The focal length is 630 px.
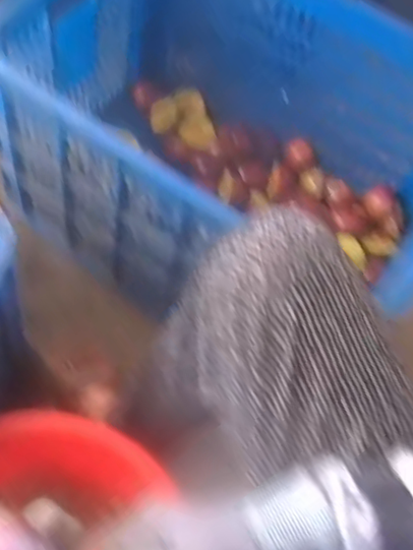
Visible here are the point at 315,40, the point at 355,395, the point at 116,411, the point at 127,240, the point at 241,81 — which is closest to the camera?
the point at 355,395

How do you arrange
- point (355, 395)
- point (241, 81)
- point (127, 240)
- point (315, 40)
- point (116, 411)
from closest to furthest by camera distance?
1. point (355, 395)
2. point (116, 411)
3. point (127, 240)
4. point (315, 40)
5. point (241, 81)

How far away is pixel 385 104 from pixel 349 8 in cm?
13.4

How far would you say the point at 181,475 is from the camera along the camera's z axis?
0.687 m

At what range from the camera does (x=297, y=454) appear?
413 millimetres

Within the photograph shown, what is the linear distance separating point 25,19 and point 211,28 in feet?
0.945

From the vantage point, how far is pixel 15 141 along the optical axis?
0.758 meters

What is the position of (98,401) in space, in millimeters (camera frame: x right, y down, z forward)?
(-129, 150, 737)

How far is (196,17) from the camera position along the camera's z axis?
924 mm

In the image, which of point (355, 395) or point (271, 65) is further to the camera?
point (271, 65)

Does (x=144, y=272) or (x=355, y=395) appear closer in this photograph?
(x=355, y=395)

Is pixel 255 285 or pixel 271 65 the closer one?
pixel 255 285

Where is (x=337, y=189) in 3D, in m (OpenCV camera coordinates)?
(0.191, -0.127, 0.977)

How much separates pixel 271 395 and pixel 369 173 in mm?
627

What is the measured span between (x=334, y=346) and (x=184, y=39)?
0.678 m

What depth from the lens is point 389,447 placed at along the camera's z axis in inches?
16.03

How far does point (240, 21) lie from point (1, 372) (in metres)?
0.573

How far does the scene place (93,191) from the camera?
745mm

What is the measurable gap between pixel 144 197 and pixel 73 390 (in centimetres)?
26.6

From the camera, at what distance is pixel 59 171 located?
2.462 feet

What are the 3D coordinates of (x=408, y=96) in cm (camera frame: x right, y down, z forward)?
(25.0, -22.5, 83.6)

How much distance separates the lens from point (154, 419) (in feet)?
2.306

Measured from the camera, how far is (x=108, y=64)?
3.150 ft
